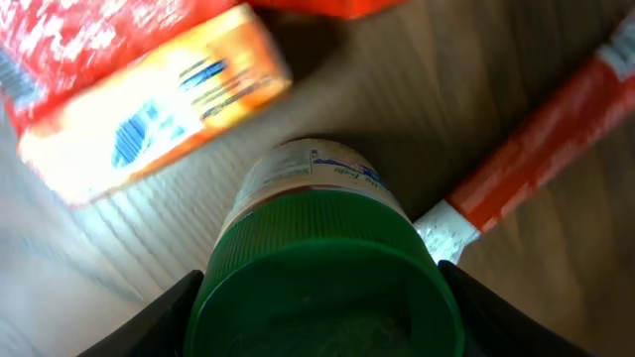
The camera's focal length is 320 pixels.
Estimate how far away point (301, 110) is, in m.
0.14
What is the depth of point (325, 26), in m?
0.13
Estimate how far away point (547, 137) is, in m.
0.14
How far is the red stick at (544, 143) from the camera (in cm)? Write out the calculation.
Physical size ≈ 2.7 cm
Endpoints: (524, 123), (565, 165)
Size in the image = √((565 − 524)² + (165 − 123)²) = 59 px
Depth = focal length × physical size ÷ size in the image = 320 × 2.7 ÷ 59 = 14.6 cm
